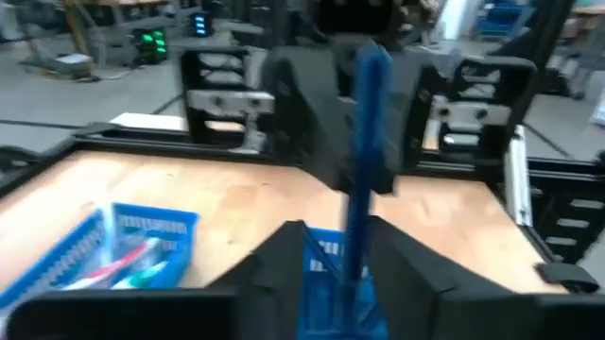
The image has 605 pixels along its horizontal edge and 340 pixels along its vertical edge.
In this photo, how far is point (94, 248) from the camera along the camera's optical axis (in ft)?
1.000

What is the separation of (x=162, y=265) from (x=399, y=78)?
25.5 centimetres

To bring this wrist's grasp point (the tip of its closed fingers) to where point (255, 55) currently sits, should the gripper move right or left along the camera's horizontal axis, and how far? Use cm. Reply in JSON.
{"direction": "left", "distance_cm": 3.7}

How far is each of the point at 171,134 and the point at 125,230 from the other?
28.7cm

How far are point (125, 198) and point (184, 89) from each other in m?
0.344

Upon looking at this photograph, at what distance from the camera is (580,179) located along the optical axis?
0.497 meters

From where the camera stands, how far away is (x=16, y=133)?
2417mm

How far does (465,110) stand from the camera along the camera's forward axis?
164 mm

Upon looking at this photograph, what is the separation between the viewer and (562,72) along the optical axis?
151.10 inches

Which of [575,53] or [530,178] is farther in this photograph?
[575,53]

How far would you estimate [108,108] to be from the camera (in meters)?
2.952

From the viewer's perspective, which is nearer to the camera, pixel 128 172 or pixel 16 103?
pixel 128 172

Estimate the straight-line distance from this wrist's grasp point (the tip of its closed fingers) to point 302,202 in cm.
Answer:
33.8

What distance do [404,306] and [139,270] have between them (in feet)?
0.957

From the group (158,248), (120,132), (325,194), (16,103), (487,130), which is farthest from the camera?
(16,103)

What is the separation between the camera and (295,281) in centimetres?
8.0

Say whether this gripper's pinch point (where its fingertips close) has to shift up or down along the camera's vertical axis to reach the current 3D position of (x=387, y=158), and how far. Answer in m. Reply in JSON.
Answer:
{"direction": "up", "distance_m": 0.024}

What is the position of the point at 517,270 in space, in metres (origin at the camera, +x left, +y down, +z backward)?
(-0.248, 0.113, -0.354)

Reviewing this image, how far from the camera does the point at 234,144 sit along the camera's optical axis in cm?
19.6

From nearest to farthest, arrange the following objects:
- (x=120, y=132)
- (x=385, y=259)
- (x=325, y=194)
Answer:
(x=385, y=259)
(x=325, y=194)
(x=120, y=132)

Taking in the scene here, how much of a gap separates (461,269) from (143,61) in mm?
4891

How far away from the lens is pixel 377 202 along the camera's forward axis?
455mm

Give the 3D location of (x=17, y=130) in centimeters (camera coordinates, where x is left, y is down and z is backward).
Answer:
(233.9, -34.8, -246.6)

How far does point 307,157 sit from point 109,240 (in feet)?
0.872

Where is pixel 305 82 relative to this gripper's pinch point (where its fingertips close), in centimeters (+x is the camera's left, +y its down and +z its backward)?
(1.0, -5.9, -2.6)

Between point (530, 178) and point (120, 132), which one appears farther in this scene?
point (120, 132)

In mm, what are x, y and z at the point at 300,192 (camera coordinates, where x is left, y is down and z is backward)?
(7, 29, -470)
